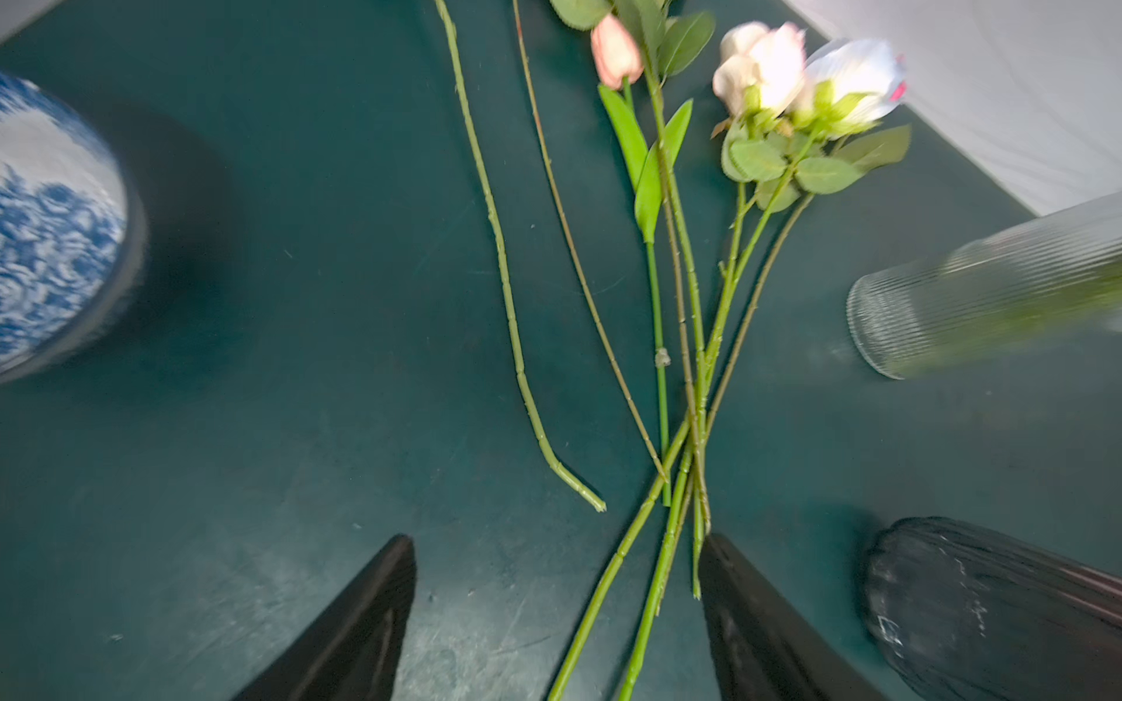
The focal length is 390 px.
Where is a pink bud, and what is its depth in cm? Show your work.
Location: (617, 56)
Edges: (594, 60), (634, 42)
Size in the image = √((634 − 594)² + (60 − 42)²) = 44 px
True size ≈ 3.0 cm
Depth = focal length × true size ÷ size in the image = 390 × 3.0 ÷ 44 = 26.6 cm
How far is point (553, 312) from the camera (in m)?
0.247
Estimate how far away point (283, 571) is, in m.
0.180
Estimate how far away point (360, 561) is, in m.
0.189
